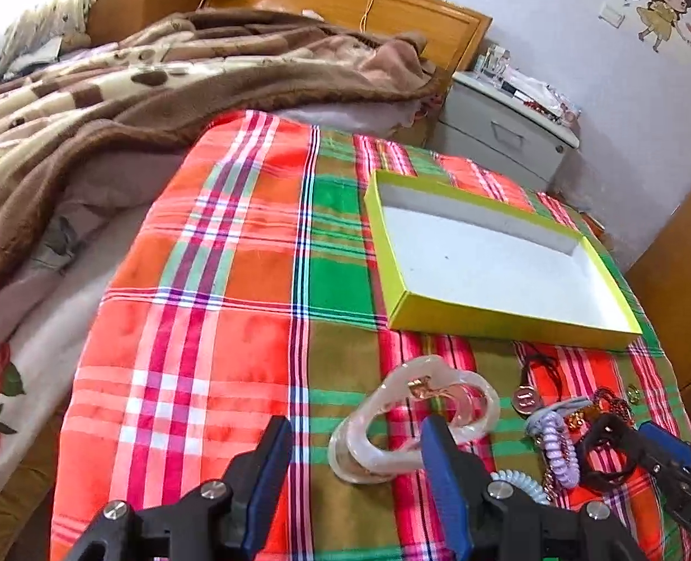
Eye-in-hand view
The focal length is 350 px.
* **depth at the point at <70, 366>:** 0.263m
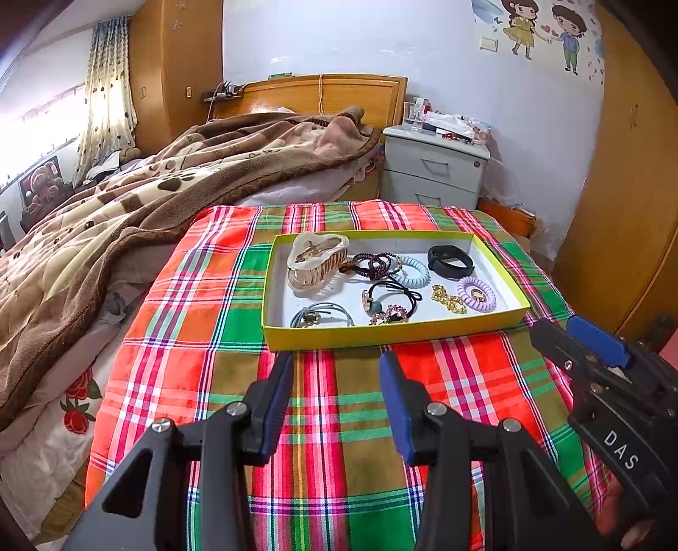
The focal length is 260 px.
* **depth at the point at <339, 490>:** 0.143m
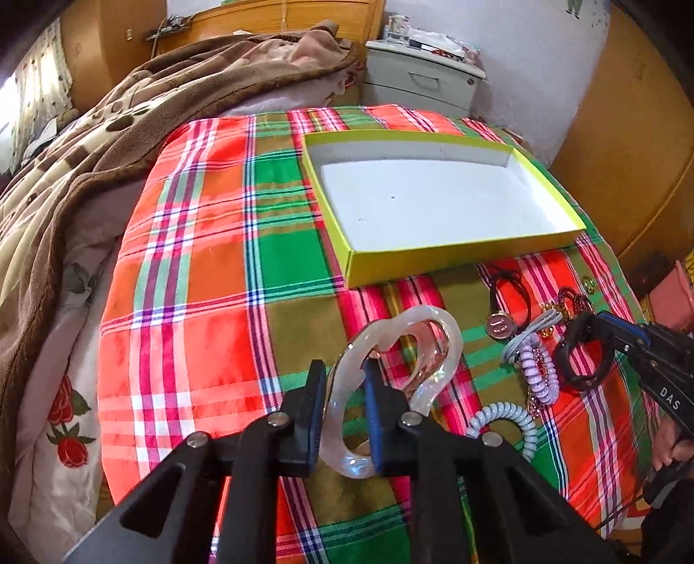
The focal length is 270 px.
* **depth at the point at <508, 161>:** 0.279m
